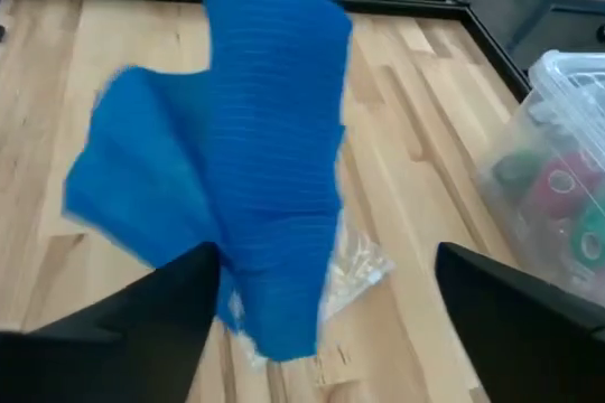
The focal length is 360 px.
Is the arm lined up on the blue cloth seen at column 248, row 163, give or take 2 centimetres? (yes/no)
No

